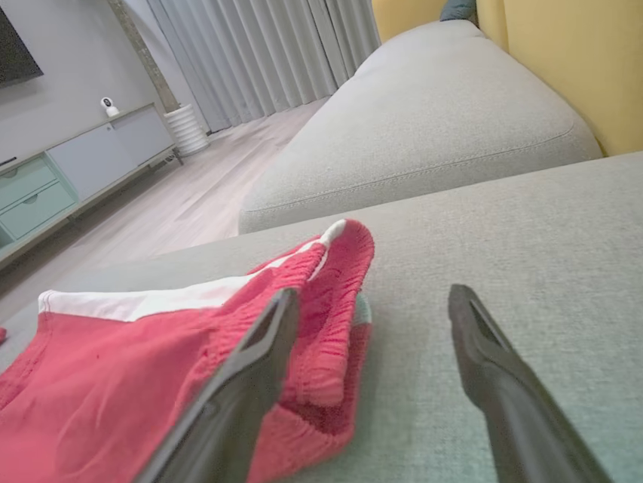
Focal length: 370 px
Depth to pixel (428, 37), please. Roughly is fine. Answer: About 1571 mm
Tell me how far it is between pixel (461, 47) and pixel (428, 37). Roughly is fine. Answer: About 568 mm
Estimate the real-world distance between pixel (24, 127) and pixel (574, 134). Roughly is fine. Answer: About 3030 mm
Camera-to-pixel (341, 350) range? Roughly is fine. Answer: About 148 mm
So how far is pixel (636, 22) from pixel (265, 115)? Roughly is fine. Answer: About 3786 mm
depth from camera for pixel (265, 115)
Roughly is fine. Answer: About 3895 mm
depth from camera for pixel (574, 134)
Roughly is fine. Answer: About 448 mm
